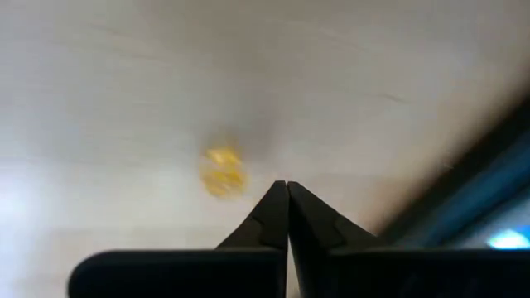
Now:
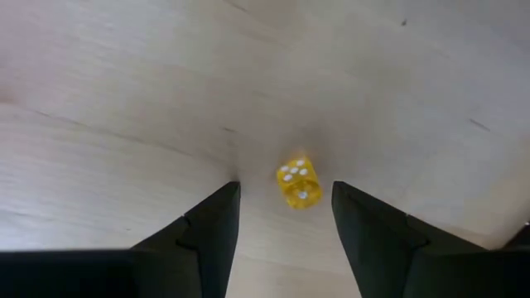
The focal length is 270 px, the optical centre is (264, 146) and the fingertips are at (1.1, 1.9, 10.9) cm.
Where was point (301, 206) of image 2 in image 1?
[223, 194]
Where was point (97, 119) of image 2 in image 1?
out of view
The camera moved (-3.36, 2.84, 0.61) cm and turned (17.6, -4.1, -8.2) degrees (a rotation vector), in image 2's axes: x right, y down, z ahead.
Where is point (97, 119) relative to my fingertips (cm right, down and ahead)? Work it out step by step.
Same point in image 1: out of view, so can't triangulate
Depth by eye ≈ 9.0 cm
Right of the camera = (x - centre x) * depth / focal length = (97 - 264) * 9.0 / 270 = -5.6 cm
Down from the camera = (y - centre y) * depth / focal length = (119 - 146) * 9.0 / 270 = -0.9 cm
From the fingertips = (right, down, depth) - fingertips = (-5.6, -0.9, 9.0) - (1.1, 1.9, 10.9) = (-6.7, -2.8, -1.9) cm
Would closing now pinch that exact spot? no
